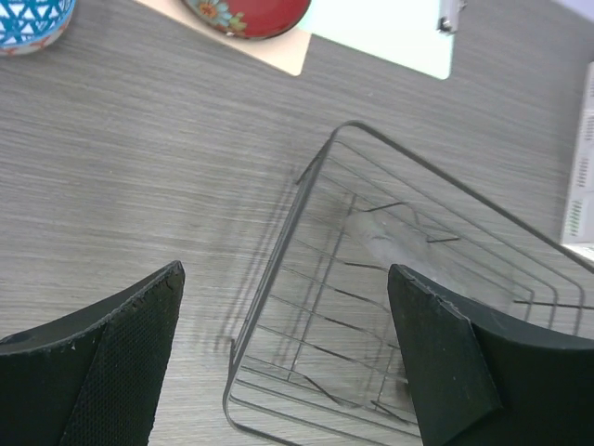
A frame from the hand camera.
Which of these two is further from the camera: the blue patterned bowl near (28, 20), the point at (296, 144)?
the point at (296, 144)
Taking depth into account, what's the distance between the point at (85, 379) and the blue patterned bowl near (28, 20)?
32.1 centimetres
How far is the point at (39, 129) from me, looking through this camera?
30.7 centimetres
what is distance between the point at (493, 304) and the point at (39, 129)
55.0 centimetres
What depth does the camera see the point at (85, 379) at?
7.5 centimetres
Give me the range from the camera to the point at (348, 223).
41.3 centimetres
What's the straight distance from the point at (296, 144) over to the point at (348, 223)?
10.5 centimetres
